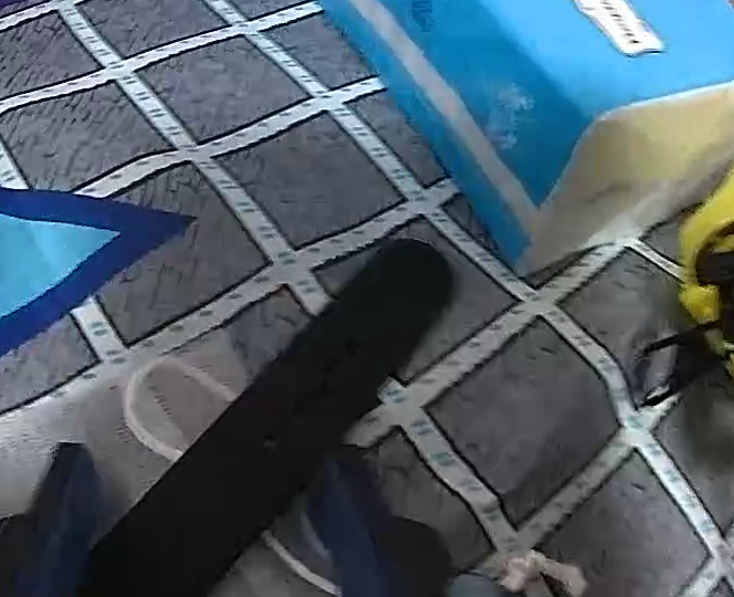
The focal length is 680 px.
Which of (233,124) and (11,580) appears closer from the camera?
(11,580)

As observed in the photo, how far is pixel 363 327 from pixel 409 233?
0.030 meters

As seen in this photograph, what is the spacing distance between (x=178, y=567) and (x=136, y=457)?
0.023 meters

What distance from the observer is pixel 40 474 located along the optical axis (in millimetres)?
112

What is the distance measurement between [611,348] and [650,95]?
60 millimetres

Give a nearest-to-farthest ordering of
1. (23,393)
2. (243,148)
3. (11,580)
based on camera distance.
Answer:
(11,580) → (23,393) → (243,148)

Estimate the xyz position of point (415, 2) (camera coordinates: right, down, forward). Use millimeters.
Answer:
(14, -71, 155)

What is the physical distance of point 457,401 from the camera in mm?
139

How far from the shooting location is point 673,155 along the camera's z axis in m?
0.146

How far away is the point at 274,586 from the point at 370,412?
3.9cm

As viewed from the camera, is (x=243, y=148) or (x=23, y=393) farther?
(x=243, y=148)

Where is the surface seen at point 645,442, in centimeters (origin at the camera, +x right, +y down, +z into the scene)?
(6.6, 3.2, 14.6)

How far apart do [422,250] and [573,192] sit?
0.039 metres

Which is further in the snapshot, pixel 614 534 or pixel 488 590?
pixel 614 534

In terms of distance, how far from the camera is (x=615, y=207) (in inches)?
6.09

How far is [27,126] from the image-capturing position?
15.1cm

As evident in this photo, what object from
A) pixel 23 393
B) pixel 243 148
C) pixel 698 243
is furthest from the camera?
pixel 243 148

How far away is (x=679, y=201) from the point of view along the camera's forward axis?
0.578ft

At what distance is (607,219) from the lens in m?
0.158

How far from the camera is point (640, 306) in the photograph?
16.3cm

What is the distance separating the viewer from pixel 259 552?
11.5cm

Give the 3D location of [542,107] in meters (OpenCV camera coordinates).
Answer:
(0.036, -0.037, 0.129)

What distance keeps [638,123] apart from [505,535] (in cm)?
8.4
